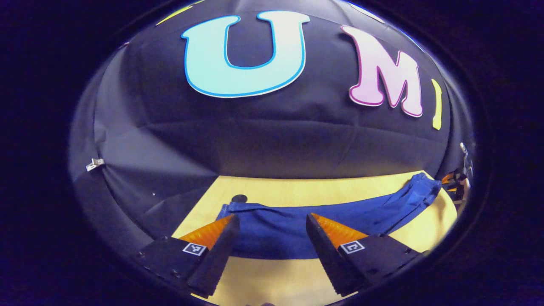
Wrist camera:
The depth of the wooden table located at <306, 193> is 37.8 cm.
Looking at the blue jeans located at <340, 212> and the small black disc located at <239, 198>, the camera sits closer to the blue jeans.
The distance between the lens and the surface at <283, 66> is 21.9 cm.
